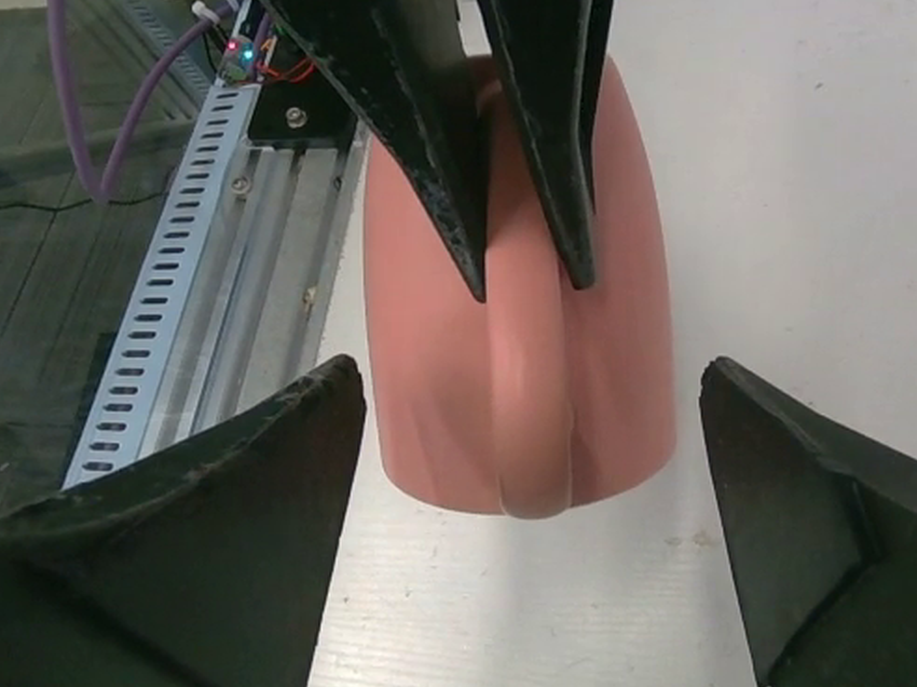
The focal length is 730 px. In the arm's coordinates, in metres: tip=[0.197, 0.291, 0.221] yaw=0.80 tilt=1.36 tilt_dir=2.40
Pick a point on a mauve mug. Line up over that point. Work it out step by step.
Mauve mug: pixel (526, 401)
Where the gripper would land: (532, 372)
Gap right in the picture ~ 0.002 m
Gap up in the picture ~ -0.012 m
Picture right, in the arm's axes = (cos(yaw), sin(yaw)) = (cos(0.80), sin(0.80)) = (0.697, 0.717)
Picture up, in the arm's axes = (-sin(yaw), cos(yaw)) = (-0.717, 0.697)
Move = gap right * picture right + gap up * picture up = 0.002 * (0.697, 0.717) + (-0.012) * (-0.717, 0.697) = (0.010, -0.007) m
Goal = tip + move = (0.197, 0.291) + (0.010, -0.007) = (0.207, 0.284) m
Distance to move = sqrt(0.010**2 + (-0.007)**2) = 0.012 m
Already lined up (within 0.02 m)? 0.012 < 0.02, so yes
